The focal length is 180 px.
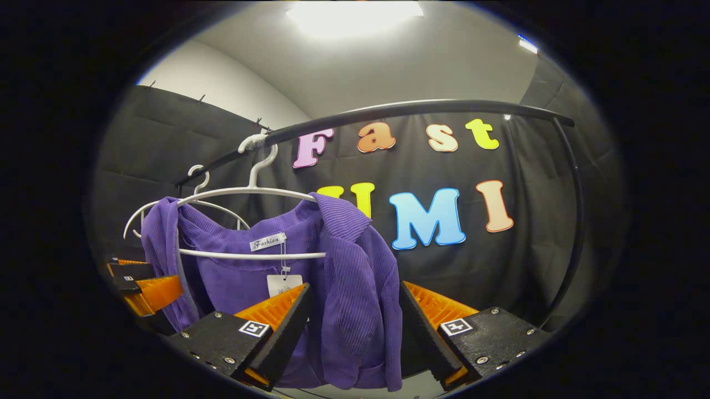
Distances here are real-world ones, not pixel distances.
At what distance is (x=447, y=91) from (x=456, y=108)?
7.967 ft

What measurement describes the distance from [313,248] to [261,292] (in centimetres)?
10.5

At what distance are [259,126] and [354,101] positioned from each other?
4.944ft

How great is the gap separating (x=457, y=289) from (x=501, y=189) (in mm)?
586

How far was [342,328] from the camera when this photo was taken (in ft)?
0.538

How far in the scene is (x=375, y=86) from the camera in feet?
5.836

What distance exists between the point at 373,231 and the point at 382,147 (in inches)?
31.11

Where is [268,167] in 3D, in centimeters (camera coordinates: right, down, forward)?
(-58.3, -27.6, 105.9)

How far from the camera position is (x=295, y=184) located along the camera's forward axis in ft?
3.344

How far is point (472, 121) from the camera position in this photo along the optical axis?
32.01 inches

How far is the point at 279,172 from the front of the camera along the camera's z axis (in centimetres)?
104.6

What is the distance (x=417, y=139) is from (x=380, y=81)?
1530 mm

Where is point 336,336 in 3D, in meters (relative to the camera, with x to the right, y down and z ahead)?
(-0.026, 0.195, 0.167)

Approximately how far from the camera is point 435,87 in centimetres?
163.4

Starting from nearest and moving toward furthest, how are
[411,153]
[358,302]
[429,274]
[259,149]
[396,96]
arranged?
[358,302]
[259,149]
[429,274]
[411,153]
[396,96]

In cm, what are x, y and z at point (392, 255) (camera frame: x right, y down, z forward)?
(5.3, 8.7, 24.8)

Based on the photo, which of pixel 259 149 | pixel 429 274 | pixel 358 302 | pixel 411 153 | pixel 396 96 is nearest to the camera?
pixel 358 302

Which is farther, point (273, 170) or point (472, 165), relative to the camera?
point (273, 170)

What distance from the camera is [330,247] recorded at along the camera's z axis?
0.658 ft

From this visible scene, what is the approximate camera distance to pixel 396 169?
2.848 feet

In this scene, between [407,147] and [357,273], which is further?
[407,147]

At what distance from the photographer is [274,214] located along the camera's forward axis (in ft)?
3.135

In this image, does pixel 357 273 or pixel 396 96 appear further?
pixel 396 96
